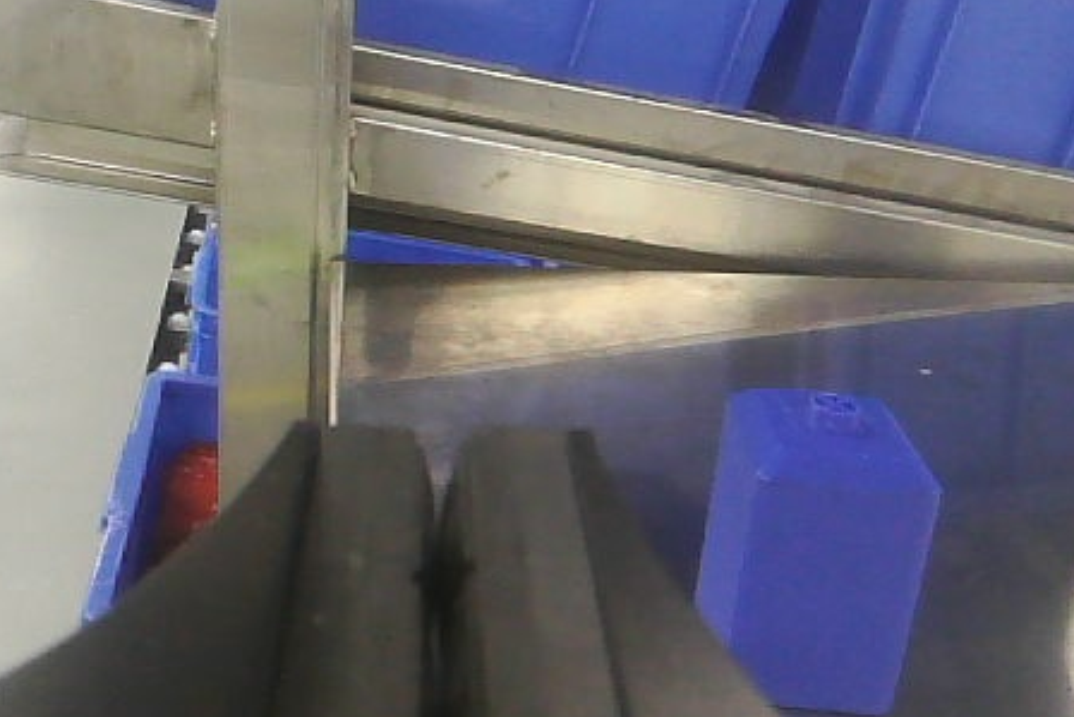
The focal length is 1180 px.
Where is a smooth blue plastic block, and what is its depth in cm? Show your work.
Position in the image: (825, 497)
Edge pixels: (791, 707), (842, 397)
Size in the image = √((842 − 791)² + (707 − 397)²) = 314 px
True size ≈ 8.2 cm
Depth = focal length × true size / size in the image = 1180 × 8.2 / 314 = 30.8 cm
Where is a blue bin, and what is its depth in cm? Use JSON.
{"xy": [986, 17], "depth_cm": 67.6}
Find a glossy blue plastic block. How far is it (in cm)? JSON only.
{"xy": [180, 404], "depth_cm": 118.9}
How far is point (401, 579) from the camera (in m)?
0.09
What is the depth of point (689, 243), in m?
0.63
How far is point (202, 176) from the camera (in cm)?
61.2
